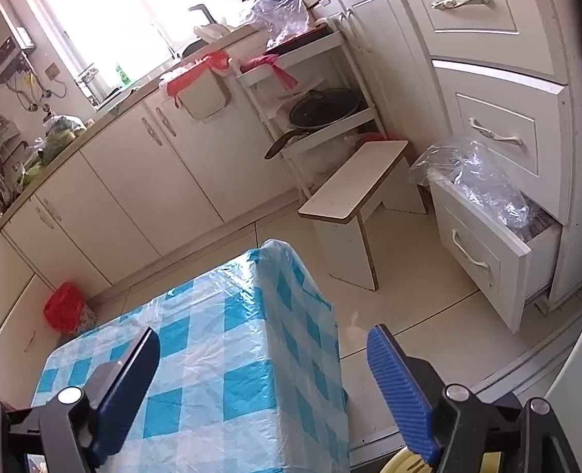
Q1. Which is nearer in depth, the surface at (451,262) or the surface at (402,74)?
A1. surface at (402,74)

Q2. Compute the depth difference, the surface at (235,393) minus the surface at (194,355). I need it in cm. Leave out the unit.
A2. -6.4

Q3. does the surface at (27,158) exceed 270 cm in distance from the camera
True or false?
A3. false

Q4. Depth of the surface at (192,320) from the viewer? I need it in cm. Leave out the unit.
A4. 38.7

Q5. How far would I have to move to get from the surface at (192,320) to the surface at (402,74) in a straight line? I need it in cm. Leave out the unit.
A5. 71.3

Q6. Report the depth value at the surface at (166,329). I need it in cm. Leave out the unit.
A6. 39.6

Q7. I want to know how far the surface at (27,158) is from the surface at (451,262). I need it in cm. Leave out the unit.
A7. 187.1

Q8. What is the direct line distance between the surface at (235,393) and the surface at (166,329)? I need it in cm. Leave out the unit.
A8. 17.4

